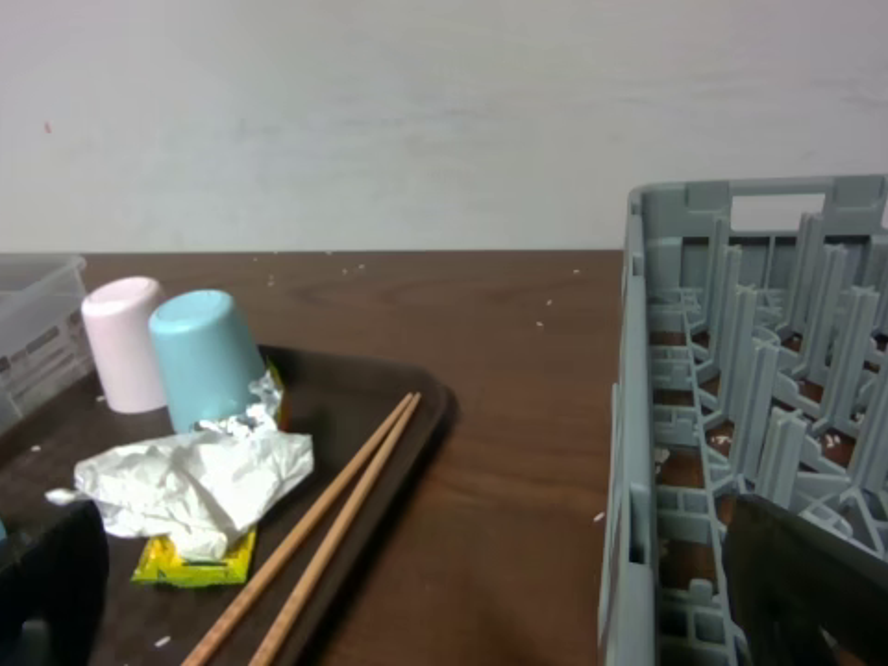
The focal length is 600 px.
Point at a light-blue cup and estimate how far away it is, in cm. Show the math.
Location: (206, 348)
Edge pixels: (162, 368), (255, 345)
Apparent span = √((255 − 162)² + (368 − 345)²) = 96 px
Physical span ≈ 6.0 cm
Distance = focal length × physical span ÷ apparent span = 600 × 6.0 ÷ 96 = 37.5 cm
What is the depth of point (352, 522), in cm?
31.9
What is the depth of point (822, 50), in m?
0.461
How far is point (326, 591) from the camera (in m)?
0.284
